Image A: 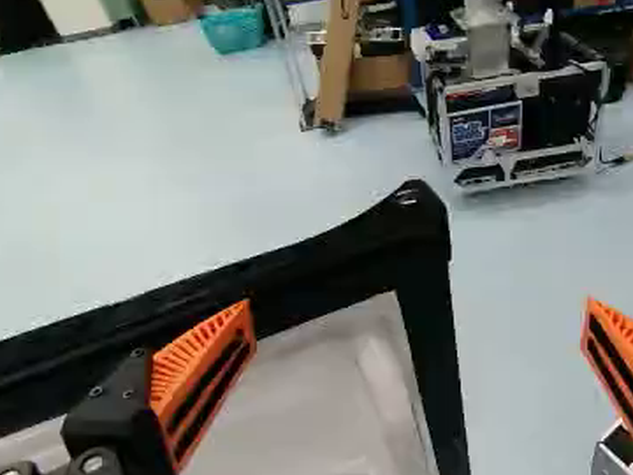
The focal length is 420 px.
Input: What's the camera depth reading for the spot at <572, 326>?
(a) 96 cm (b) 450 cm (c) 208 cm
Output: a
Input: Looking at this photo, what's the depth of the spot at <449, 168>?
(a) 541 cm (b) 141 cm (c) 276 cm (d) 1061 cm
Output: b
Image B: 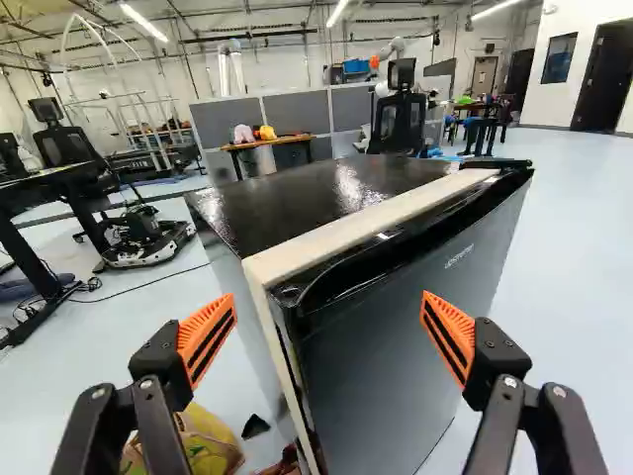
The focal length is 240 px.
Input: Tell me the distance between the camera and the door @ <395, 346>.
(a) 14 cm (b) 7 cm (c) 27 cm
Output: c
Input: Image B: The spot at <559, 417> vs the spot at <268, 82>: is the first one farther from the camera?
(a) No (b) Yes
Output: a
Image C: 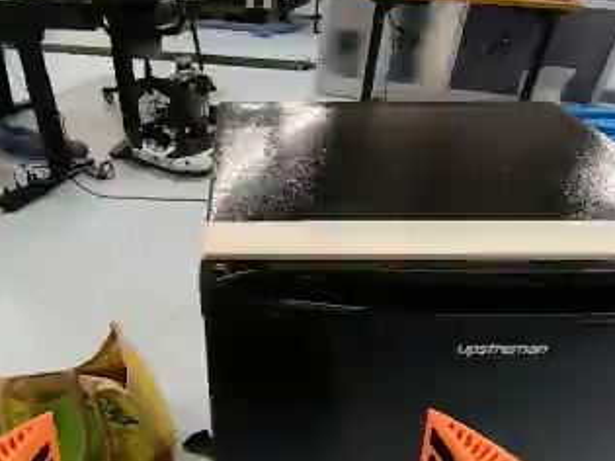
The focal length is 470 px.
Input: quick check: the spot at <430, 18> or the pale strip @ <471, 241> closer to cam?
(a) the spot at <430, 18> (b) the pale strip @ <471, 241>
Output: b
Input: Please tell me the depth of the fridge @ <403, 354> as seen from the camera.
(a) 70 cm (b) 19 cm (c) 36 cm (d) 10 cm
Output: c
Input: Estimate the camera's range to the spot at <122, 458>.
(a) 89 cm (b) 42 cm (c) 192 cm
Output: a
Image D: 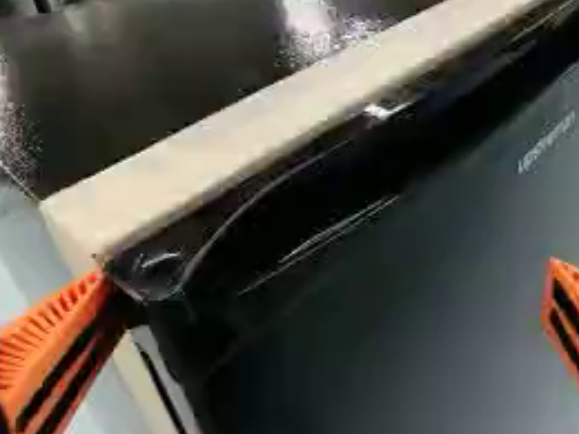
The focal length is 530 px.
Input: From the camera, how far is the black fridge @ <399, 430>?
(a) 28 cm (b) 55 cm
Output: a
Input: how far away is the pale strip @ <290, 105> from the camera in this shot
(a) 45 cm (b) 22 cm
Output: b
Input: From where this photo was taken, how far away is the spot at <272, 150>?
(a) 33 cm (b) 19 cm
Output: b
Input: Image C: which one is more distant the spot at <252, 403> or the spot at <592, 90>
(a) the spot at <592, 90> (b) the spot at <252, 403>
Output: a
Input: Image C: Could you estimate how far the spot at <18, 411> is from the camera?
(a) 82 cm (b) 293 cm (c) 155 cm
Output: a
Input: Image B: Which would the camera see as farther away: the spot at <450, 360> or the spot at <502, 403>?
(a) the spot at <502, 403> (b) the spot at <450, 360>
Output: b
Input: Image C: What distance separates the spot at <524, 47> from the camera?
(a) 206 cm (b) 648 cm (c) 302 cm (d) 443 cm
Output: c
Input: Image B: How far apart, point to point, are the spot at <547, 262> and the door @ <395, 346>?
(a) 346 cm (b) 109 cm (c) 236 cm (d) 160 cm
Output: d
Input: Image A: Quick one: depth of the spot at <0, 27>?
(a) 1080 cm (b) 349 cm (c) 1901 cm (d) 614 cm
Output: d
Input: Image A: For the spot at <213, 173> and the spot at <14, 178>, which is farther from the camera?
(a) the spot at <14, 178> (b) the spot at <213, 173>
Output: a
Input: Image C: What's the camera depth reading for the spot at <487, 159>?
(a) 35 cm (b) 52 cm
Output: b
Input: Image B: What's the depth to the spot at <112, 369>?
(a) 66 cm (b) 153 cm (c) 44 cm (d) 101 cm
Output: d
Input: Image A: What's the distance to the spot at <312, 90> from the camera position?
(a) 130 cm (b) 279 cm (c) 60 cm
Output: b
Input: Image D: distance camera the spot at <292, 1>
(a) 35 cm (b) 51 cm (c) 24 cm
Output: a
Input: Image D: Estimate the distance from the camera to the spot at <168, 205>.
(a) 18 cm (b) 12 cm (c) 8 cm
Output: a
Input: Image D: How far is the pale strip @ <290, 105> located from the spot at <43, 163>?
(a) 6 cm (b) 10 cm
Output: b
